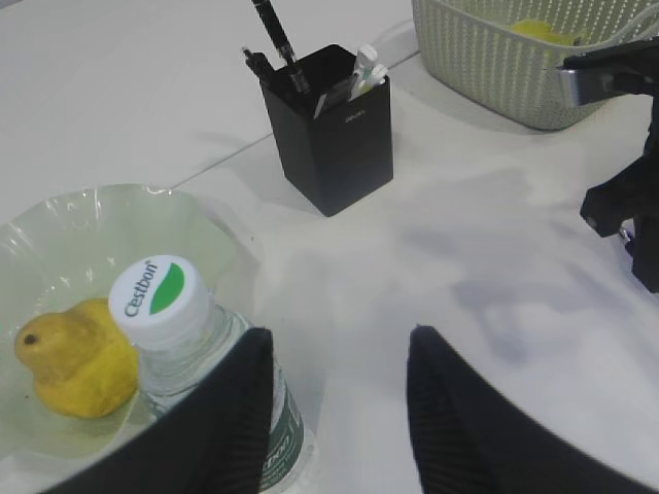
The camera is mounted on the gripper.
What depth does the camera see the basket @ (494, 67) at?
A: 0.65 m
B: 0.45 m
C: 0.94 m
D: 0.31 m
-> B
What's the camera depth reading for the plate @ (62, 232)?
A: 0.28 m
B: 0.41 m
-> B
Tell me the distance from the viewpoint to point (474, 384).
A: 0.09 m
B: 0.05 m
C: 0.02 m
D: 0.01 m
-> A
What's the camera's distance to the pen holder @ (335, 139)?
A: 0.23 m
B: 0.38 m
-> B
